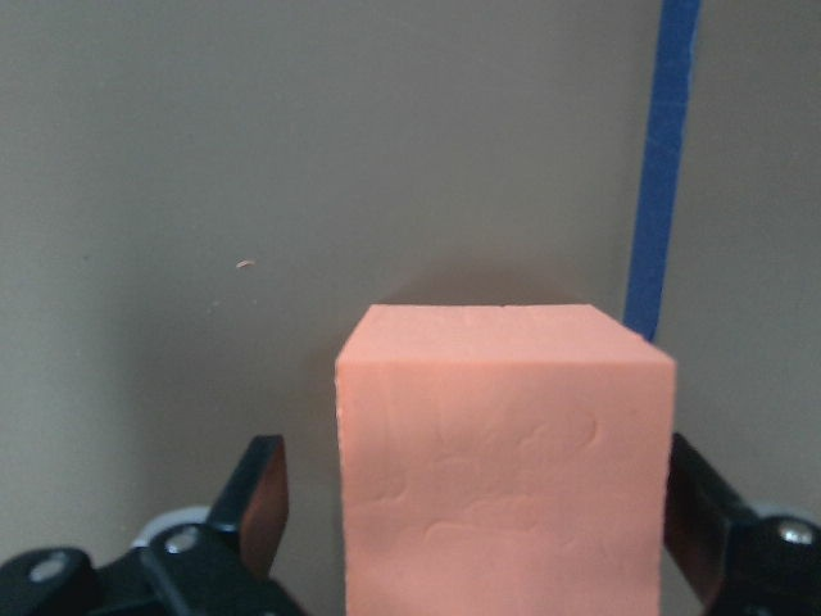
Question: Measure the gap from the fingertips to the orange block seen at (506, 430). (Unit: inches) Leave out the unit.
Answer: 2.0

